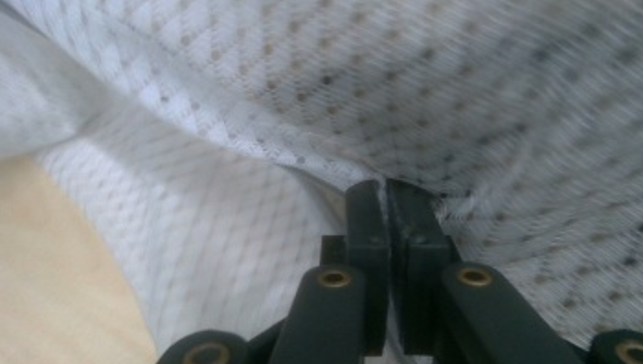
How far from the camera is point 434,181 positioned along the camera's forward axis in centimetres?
9.8

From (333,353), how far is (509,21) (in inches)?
2.62

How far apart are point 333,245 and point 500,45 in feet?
0.18

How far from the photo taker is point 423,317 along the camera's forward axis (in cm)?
7.7

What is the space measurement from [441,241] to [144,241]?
0.12 meters

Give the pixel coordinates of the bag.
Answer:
(416, 76)

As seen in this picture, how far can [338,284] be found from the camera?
6.9 cm

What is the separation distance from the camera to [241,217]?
13.9 cm

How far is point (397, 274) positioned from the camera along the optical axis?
0.269ft

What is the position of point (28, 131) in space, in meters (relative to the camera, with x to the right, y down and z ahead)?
(-0.128, -0.022, 0.182)

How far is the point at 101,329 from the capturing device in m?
0.16

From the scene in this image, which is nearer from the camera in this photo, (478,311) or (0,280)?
(478,311)

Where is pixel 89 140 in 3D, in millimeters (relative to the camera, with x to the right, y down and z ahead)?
(-101, -18, 180)

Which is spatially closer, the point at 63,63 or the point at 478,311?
the point at 478,311

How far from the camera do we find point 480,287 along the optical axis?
6.5 centimetres

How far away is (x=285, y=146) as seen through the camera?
12.2 cm

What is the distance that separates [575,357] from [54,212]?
0.647 ft
